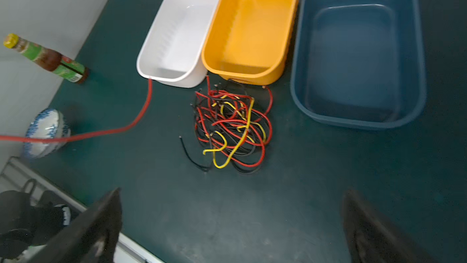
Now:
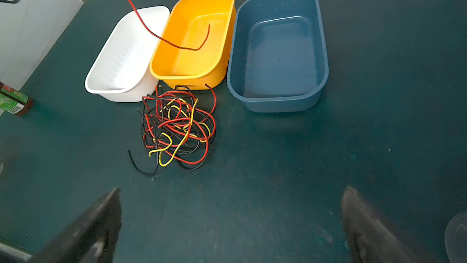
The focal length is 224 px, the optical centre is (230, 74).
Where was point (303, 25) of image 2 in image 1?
[385, 16]
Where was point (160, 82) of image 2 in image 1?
[211, 72]
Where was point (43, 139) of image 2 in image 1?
[101, 111]
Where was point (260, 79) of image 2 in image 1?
[326, 82]
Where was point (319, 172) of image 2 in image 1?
[392, 205]
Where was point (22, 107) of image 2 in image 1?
[80, 77]
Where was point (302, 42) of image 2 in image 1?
[382, 40]
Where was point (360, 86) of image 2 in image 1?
[458, 109]
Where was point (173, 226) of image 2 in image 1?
[227, 226]
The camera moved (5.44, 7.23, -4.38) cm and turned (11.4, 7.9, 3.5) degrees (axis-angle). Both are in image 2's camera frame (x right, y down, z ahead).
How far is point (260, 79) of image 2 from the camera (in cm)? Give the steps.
In image 1: (326, 82)
Lens distortion: small
Corrected for the turn = (326, 82) rotated by (-11.4, -7.9, -3.5) degrees = (295, 121)
Shift in y = 121 - 79 = 42 px
Pixels from centre = 121 - 74 = 47 px
Depth = (focal length * move down - pixels from centre * move ahead) / shift = (224 * 7.23 - 47 * (-4.38)) / 42 = (1619.52 - (-205.86)) / 42 = 1825.38 / 42 = 43.5 cm
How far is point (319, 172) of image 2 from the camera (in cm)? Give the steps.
In image 1: (392, 205)
Lens distortion: small, but non-square pixels can throw off triangulation
Estimated depth ~ 32.6 cm
